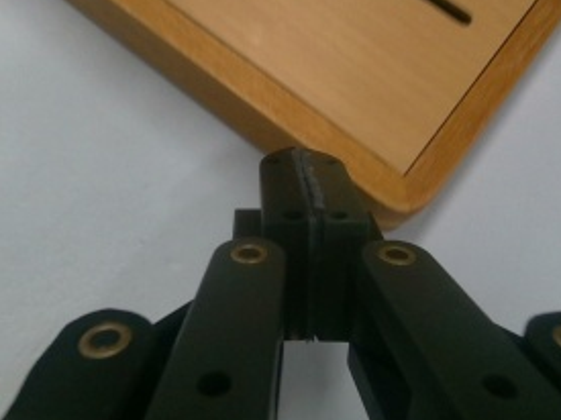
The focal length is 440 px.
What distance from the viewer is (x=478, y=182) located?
12.8 cm

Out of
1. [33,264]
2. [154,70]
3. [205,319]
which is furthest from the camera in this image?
[154,70]

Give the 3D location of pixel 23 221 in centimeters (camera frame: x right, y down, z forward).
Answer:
(-6.5, 0.3, 10.9)

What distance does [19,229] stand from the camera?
0.356 feet

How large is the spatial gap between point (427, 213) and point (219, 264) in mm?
72

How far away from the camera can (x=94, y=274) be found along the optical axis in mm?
107

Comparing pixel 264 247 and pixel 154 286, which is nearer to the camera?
pixel 264 247

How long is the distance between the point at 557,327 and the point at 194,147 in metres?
0.092

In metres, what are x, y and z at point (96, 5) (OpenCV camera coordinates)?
(-0.052, -0.058, 0.122)

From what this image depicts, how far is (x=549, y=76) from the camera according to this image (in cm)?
14.3

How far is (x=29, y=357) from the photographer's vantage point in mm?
100

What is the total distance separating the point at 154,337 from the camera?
61 mm

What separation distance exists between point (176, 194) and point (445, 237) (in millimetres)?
73

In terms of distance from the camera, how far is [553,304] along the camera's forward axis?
4.70 inches

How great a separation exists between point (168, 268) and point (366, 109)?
6.9 centimetres

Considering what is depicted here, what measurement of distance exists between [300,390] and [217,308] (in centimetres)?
5.3

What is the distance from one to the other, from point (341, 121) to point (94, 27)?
8.0 centimetres

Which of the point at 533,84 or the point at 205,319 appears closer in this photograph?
the point at 205,319

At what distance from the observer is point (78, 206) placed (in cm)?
11.2

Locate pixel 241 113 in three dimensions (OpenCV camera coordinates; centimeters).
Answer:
(-1.1, -2.6, 11.9)

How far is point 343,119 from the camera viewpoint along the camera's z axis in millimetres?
117

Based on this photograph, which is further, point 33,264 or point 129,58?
point 129,58

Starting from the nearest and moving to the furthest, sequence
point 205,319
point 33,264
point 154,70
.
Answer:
point 205,319, point 33,264, point 154,70
